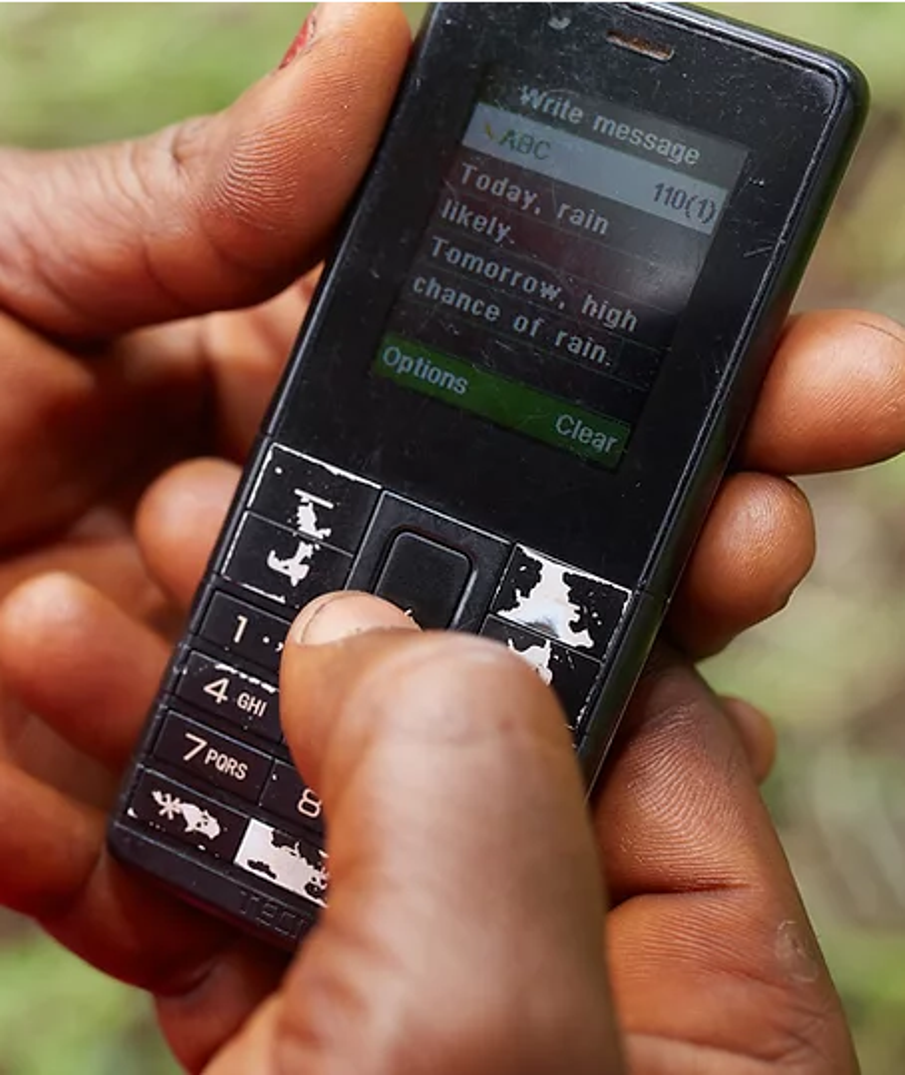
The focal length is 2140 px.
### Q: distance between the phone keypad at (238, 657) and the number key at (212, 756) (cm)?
1.2

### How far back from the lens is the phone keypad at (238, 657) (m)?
0.242

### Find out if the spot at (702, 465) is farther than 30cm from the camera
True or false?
False.

